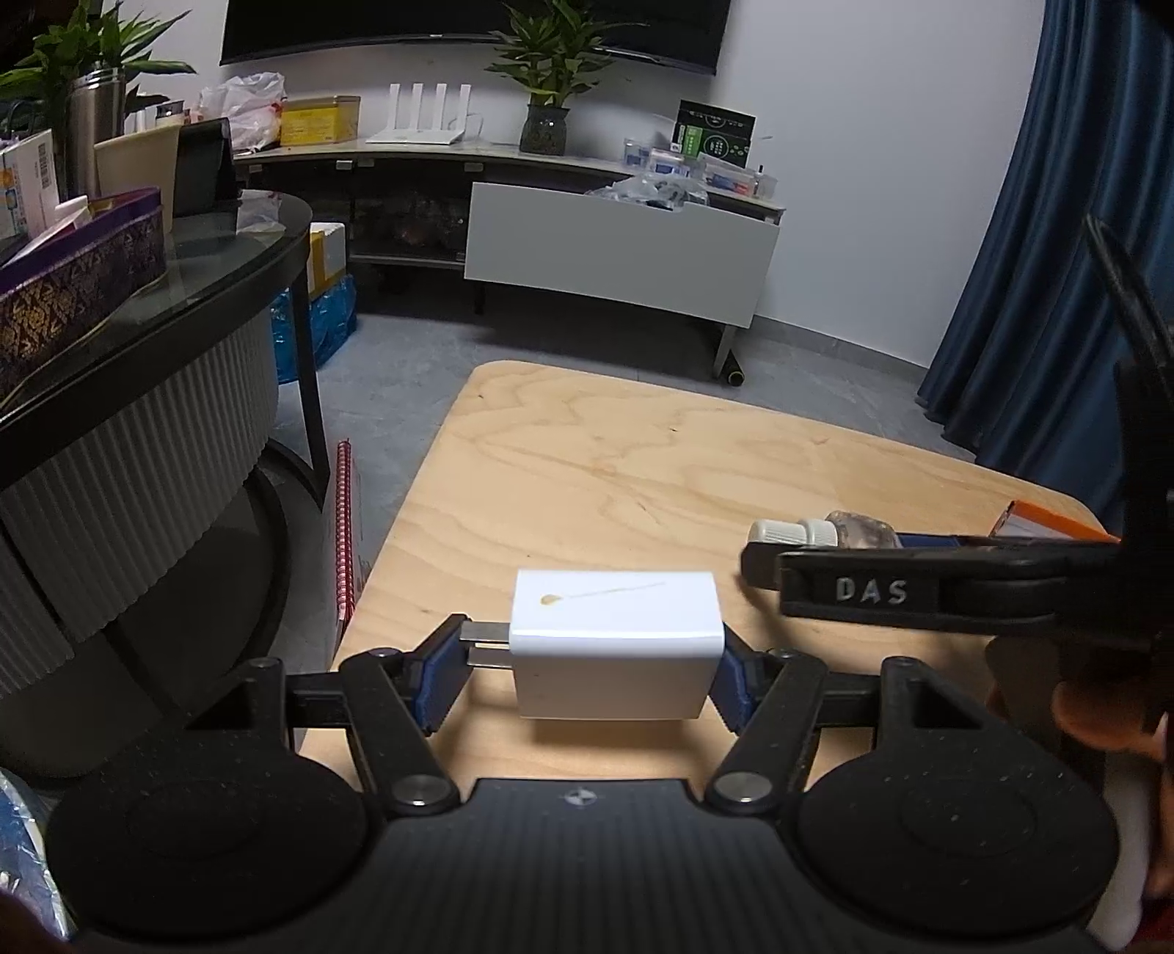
gripper aperture needed for the white charger block near column 596, row 643?
[A] 3 cm
[B] 12 cm
[C] 4 cm
[D] 7 cm

[C] 4 cm

What's the distance to the white charger block near column 596, row 643 from the camera position?
[A] 11 cm
[B] 6 cm
[C] 4 cm

[A] 11 cm

